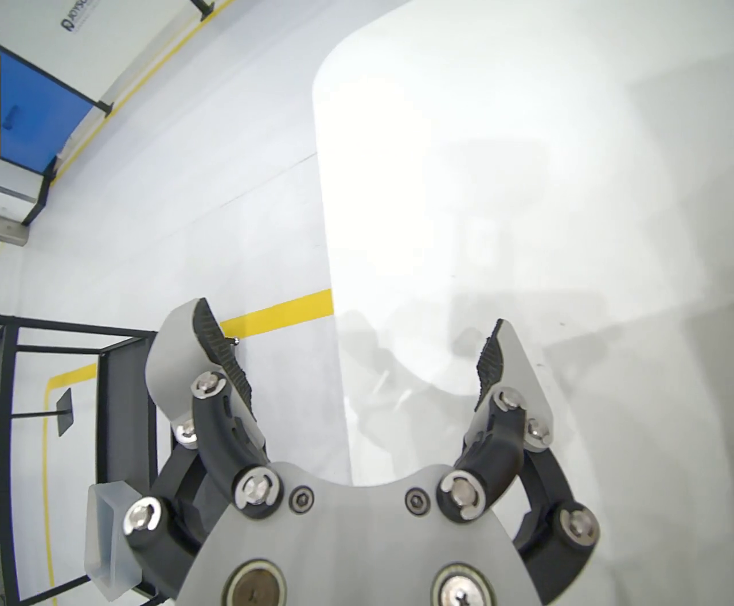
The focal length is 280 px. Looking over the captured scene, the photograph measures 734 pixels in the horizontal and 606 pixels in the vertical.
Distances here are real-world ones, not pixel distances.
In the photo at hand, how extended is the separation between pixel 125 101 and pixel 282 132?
7.193ft

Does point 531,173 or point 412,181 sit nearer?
point 531,173

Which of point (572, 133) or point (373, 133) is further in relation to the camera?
point (373, 133)

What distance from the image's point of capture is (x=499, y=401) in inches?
3.26

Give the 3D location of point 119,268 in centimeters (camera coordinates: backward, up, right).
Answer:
(-170.2, 25.4, -152.3)

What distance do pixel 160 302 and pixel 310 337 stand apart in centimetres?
100.5

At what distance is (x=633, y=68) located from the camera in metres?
0.133

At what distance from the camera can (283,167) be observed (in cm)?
120.6

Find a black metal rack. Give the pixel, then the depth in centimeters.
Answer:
(108,403), 83.8 centimeters

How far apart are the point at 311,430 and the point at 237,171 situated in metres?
1.250

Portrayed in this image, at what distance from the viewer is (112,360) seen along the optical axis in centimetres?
87.2

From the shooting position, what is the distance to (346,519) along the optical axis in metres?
0.054

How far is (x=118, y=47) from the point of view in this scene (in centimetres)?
198.1

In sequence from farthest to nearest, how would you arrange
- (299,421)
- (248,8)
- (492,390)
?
(248,8), (299,421), (492,390)

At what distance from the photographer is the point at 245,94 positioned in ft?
4.701

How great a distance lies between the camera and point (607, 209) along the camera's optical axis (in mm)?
131

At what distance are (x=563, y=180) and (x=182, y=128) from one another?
221.2cm

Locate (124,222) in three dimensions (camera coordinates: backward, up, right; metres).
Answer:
(-1.779, 0.576, -1.567)
